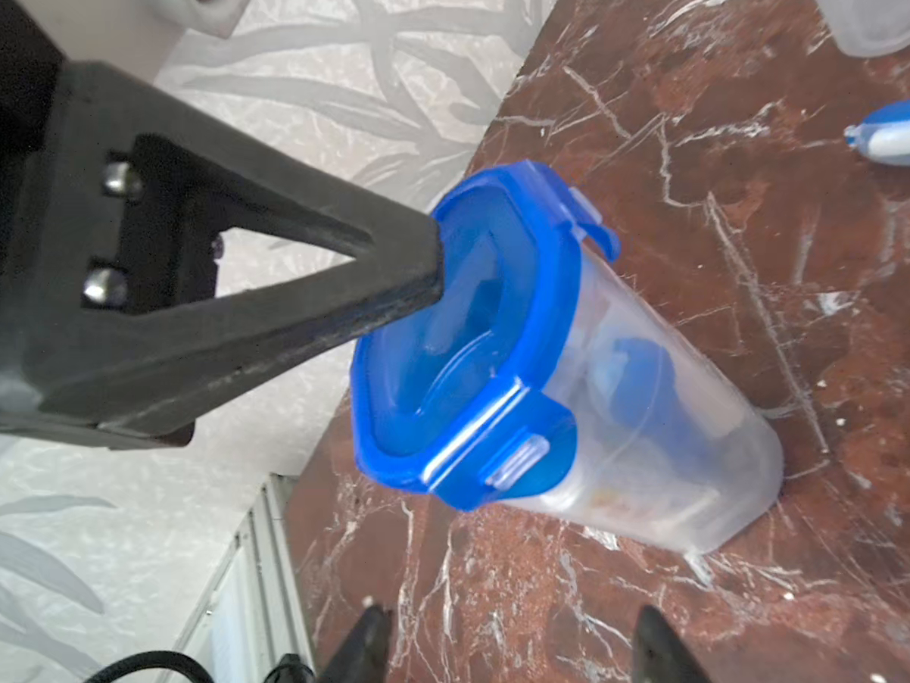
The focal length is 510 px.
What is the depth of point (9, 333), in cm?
8.6
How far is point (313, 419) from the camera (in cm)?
57.8
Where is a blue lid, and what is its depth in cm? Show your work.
Pixel: (464, 434)
Edges: (444, 499), (516, 164)
Size in pixels = √((516 − 444)² + (499 − 164)²) = 343 px
True size ≈ 7.9 cm
Distance = focal length × true size / size in pixels = 510 × 7.9 / 343 = 11.7 cm
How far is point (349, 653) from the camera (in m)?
0.080
